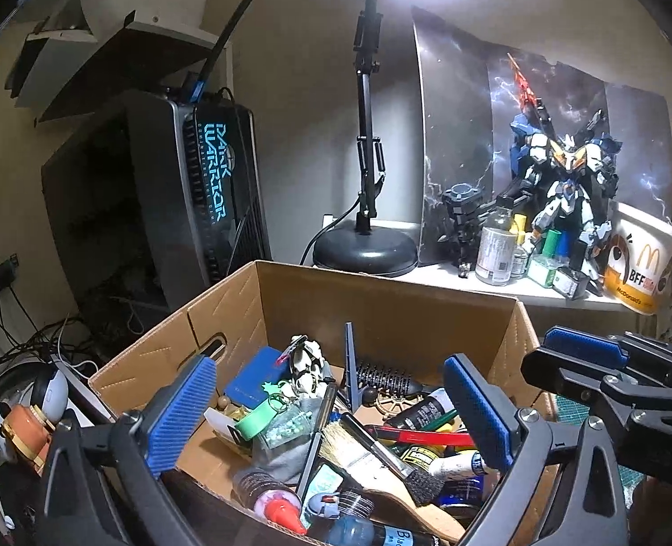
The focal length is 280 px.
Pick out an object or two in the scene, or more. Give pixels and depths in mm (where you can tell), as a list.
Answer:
- robot model (563, 181)
- black hair brush (384, 377): 340 mm
- black speaker (206, 203): 290 mm
- red-capped bottle (271, 502): 140 mm
- brown cardboard box (389, 310): 321 mm

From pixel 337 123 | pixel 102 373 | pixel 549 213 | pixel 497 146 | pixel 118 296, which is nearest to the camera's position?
pixel 102 373

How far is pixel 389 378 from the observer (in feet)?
1.107

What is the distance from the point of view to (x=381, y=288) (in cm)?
31.4

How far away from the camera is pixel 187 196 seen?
265mm

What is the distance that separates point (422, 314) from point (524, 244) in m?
0.196

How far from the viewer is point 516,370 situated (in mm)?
216

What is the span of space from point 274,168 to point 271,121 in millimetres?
91

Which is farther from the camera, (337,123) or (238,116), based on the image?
(337,123)

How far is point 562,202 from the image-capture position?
27.9cm

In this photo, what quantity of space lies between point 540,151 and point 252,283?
45.4cm

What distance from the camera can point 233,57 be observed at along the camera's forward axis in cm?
36.8

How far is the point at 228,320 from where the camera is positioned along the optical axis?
0.326m

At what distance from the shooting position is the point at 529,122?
293 millimetres

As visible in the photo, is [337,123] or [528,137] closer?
[528,137]

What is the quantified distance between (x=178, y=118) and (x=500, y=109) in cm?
46.8

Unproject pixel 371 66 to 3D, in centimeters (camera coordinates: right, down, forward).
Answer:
(5.2, -29.4, 31.0)

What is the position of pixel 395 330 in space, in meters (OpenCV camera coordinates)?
(0.073, 0.070, 0.328)
